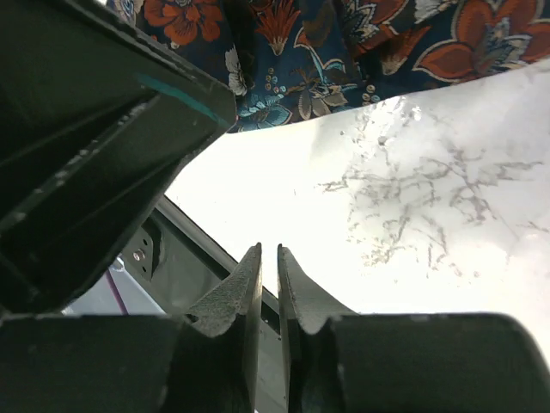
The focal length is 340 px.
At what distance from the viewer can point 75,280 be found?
7.2 centimetres

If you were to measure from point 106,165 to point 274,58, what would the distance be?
0.083 metres

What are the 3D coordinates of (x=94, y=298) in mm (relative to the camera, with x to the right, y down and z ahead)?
(-233, 119, 436)

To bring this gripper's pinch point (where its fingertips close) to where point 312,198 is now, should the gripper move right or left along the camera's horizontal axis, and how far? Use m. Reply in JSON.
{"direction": "right", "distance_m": 0.021}

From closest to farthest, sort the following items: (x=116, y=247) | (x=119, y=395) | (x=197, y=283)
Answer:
(x=119, y=395) → (x=116, y=247) → (x=197, y=283)

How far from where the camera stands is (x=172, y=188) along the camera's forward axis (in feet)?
0.815

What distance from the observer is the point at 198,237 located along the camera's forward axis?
0.832ft

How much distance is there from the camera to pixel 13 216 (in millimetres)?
63

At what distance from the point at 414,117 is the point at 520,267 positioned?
0.216ft

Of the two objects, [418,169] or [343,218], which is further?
[343,218]

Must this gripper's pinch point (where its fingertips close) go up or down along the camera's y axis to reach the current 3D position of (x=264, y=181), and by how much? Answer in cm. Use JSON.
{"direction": "up", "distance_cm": 3.5}

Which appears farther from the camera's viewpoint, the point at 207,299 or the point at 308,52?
the point at 308,52

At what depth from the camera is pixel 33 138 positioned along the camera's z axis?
0.062m

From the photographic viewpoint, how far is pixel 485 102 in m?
0.106

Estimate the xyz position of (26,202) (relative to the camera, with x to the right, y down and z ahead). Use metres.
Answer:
(-0.048, -0.001, 0.064)

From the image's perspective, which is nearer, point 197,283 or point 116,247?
point 116,247

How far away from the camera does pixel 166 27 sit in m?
0.122

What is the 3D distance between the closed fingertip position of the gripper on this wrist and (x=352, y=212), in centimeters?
4.3

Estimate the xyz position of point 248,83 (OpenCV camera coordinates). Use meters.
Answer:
(-0.011, -0.053, 0.145)

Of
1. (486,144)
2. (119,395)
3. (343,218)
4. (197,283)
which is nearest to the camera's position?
(119,395)

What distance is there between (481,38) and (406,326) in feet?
0.314

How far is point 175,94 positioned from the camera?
0.087 metres

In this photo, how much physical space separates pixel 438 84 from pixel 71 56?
0.325 ft

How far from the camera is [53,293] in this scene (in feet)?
0.227

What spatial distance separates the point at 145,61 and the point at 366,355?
7.4 centimetres

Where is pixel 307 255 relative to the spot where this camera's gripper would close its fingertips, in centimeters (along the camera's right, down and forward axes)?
(2.1, 0.6, 3.8)

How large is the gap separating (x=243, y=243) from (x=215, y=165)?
54 mm
